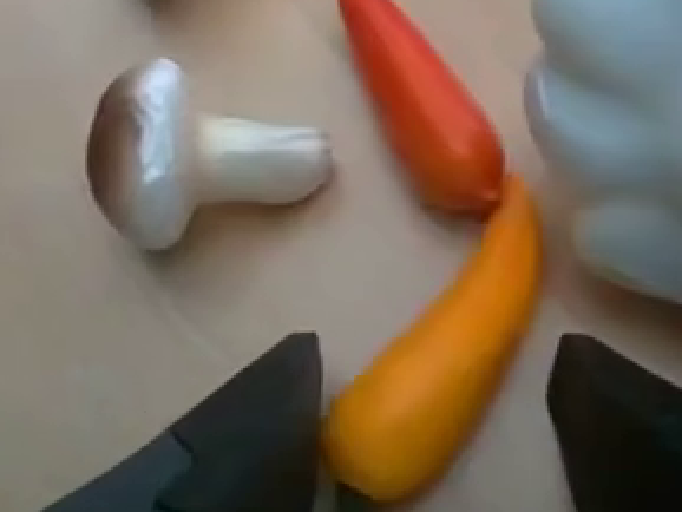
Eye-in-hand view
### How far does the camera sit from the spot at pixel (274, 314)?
approx. 10.2 centimeters

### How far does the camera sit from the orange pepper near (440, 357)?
approx. 8.6 centimeters

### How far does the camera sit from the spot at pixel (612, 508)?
approx. 8.7 centimeters

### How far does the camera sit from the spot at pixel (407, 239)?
approx. 10.1 centimeters

